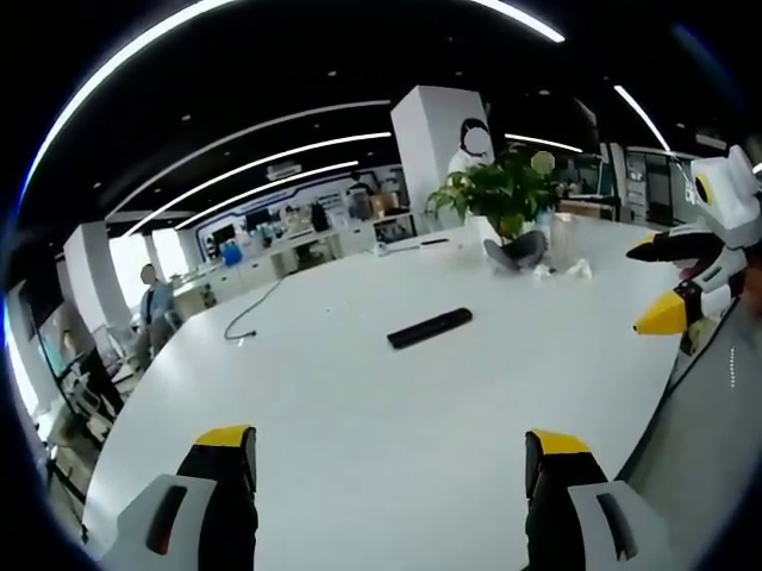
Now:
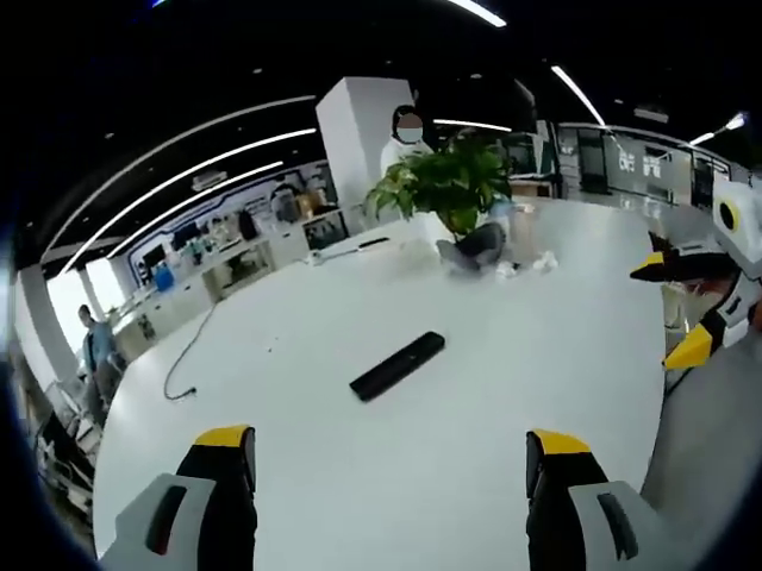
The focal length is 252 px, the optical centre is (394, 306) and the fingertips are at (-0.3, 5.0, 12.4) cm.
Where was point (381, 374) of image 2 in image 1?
[415, 331]
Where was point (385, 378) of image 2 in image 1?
[417, 334]
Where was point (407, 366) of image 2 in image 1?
[437, 329]
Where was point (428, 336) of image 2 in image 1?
[459, 310]
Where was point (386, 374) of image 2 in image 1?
[419, 331]
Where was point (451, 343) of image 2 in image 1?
[478, 318]
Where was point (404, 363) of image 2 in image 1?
[435, 326]
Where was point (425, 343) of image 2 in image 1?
[456, 315]
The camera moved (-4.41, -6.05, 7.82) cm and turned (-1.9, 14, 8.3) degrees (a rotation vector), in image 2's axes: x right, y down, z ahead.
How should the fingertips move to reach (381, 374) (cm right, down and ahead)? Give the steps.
In image 1: (415, 331)
Lens distortion: small
Without the rotation = (415, 331) rotated by (1.9, -14, -8.3) degrees = (356, 324)
Parallax in y = 324 - 374 = -50 px
Pixels from centre = 324 - 306 = 18 px
Depth = (focal length · move down - pixels from centre · move ahead) / parallax = (252 · (-6.05) - 18 · 7.82) / (-50) = (-1524.6 - 140.76) / (-50) = -1665.36 / (-50) = 33.3 cm
Right of the camera ≈ -1.8 cm
Down from the camera ≈ 9.2 cm
Offset = (right, down, depth) - fingertips = (-1.8, 9.2, 33.3) - (-0.3, 5.0, 12.4) = (-1.5, 4.2, 20.9) cm
Between the fingers? no
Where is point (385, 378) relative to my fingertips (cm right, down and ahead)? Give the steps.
In image 1: (417, 334)
Lens distortion: small
Without the rotation = (417, 334) rotated by (1.9, -14, -8.3) degrees = (359, 327)
Parallax in y = 327 - 378 = -51 px
Pixels from centre = 327 - 306 = 21 px
Depth = (focal length · move down - pixels from centre · move ahead) / parallax = (252 · (-6.05) - 21 · 7.82) / (-51) = (-1524.6 - 164.22) / (-51) = -1688.82 / (-51) = 33.1 cm
Right of the camera ≈ -1.3 cm
Down from the camera ≈ 9.8 cm
Offset = (right, down, depth) - fingertips = (-1.3, 9.8, 33.1) - (-0.3, 5.0, 12.4) = (-1.0, 4.8, 20.7) cm
Between the fingers? no
